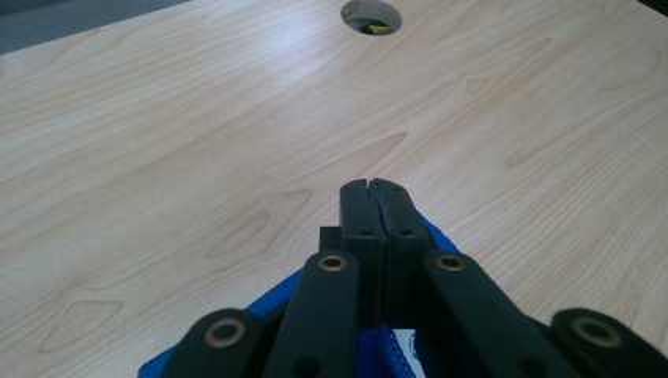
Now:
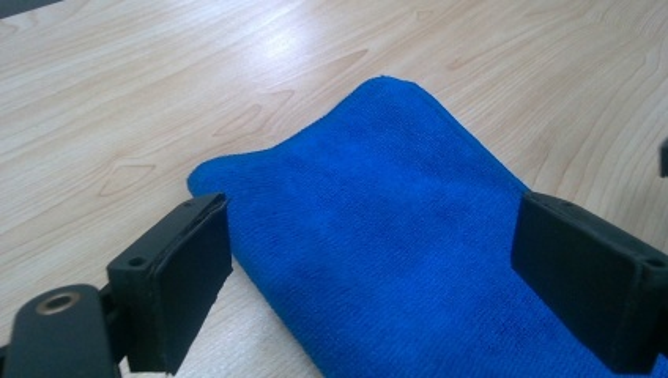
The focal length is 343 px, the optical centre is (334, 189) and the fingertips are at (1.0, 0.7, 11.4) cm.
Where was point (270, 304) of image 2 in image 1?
out of view
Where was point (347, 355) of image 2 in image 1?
out of view
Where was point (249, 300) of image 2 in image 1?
out of view
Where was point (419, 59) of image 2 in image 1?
[471, 149]
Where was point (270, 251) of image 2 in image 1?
out of view
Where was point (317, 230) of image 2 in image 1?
out of view
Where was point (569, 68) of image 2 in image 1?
[655, 170]
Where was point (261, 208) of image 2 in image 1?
out of view
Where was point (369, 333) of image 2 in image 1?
out of view
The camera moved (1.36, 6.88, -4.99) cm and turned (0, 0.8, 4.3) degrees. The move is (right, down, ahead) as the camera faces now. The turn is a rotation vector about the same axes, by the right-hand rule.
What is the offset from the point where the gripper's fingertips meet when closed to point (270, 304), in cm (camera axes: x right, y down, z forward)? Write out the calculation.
In image 1: out of view, so can't triangulate
Depth by eye ≈ 14.8 cm
Right of the camera = (x - centre x) * depth / focal length = (270 - 334) * 14.8 / 343 = -2.8 cm
Down from the camera = (y - centre y) * depth / focal length = (304 - 189) * 14.8 / 343 = 5.0 cm
From the fingertips = (right, down, depth) - fingertips = (-2.8, 5.0, 14.8) - (1.0, 0.7, 11.4) = (-3.8, 4.3, 3.4) cm
Between the fingers? no
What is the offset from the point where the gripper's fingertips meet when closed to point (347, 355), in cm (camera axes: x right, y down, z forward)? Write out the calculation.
In image 1: out of view, so can't triangulate
Depth by eye ≈ 13.6 cm
Right of the camera = (x - centre x) * depth / focal length = (347 - 334) * 13.6 / 343 = 0.5 cm
Down from the camera = (y - centre y) * depth / focal length = (355 - 189) * 13.6 / 343 = 6.6 cm
From the fingertips = (right, down, depth) - fingertips = (0.5, 6.6, 13.6) - (1.0, 0.7, 11.4) = (-0.5, 5.9, 2.2) cm
Between the fingers? no
